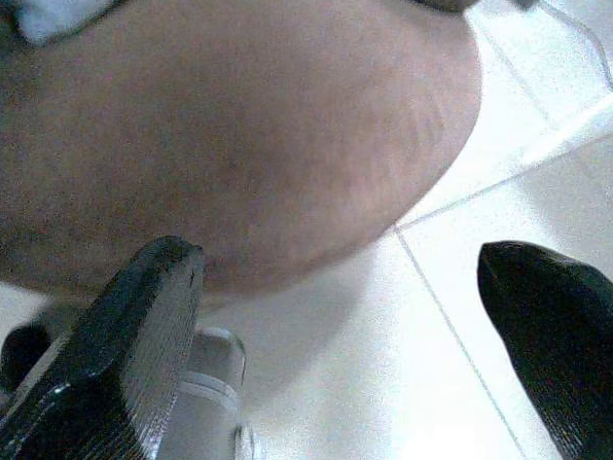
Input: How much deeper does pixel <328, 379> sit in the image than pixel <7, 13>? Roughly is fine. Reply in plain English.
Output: Relative to the camera, pixel <328, 379> is deeper than pixel <7, 13> by 293 mm.
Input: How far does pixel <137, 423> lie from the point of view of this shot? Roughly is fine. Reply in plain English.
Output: Pixel <137, 423> is at a depth of 67 mm.
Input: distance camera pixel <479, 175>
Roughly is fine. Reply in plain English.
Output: Pixel <479, 175> sits 891 mm from the camera.
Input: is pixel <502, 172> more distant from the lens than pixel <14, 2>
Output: Yep
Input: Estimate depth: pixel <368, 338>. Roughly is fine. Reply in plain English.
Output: Pixel <368, 338> lies at roughly 721 mm from the camera.
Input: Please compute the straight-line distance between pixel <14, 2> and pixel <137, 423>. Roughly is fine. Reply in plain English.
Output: The distance of pixel <14, 2> from pixel <137, 423> is about 475 mm.
